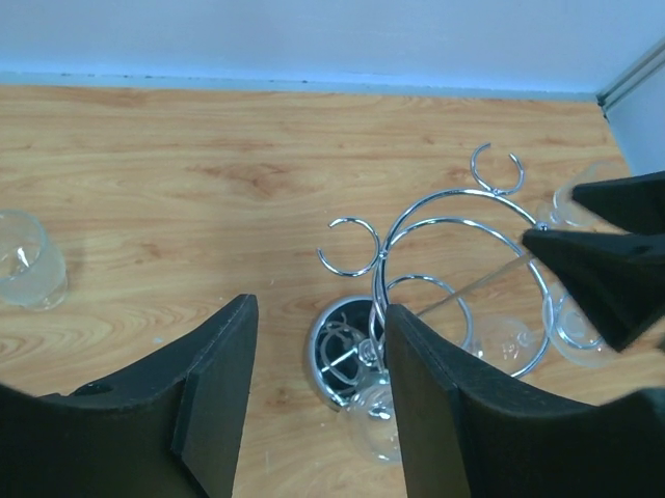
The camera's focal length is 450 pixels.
1. Out of the surface at (283, 454) and the surface at (515, 77), which is closer in?
the surface at (283, 454)
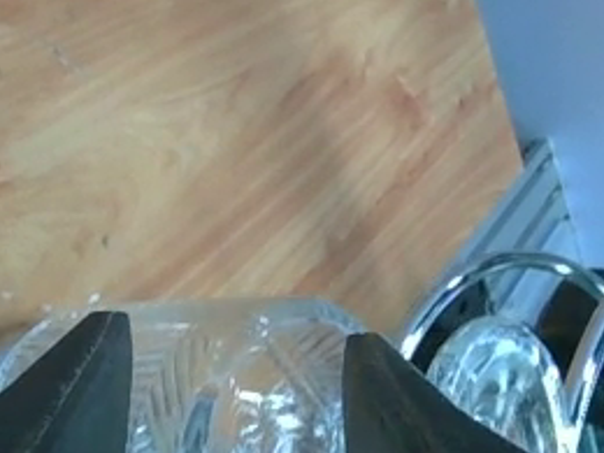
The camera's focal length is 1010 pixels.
2. Out of the surface at (3, 426) and the surface at (400, 303), which is closer in?
the surface at (3, 426)
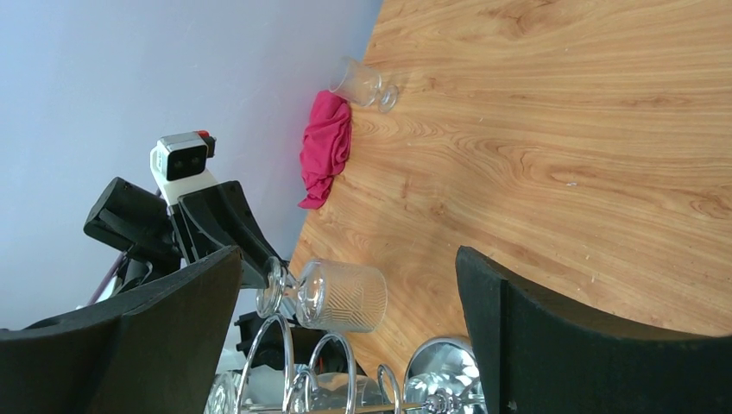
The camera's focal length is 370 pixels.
3. Out of the surface at (435, 189) and the surface at (299, 227), which is closer in?
the surface at (435, 189)
